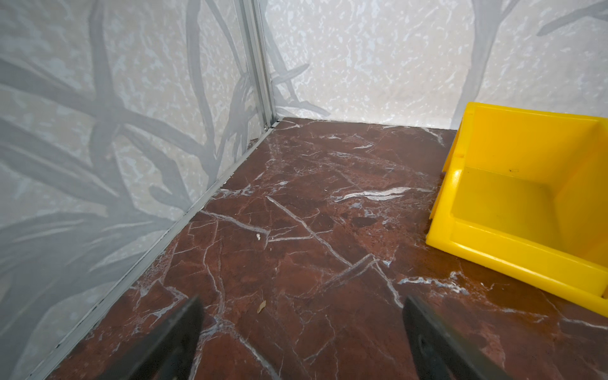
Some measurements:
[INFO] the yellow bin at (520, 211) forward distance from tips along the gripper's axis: 5.2 inches.
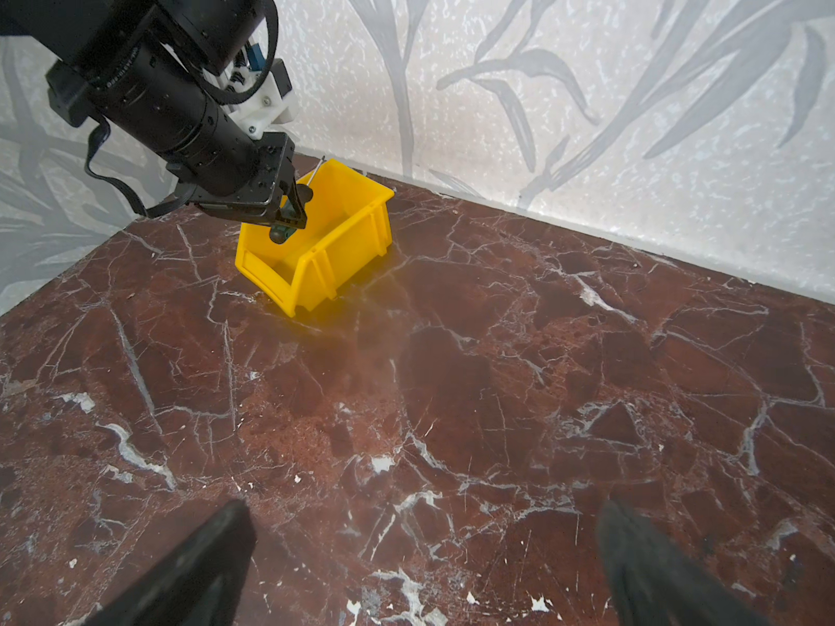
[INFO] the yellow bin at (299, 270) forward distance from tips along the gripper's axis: 11.6 inches.
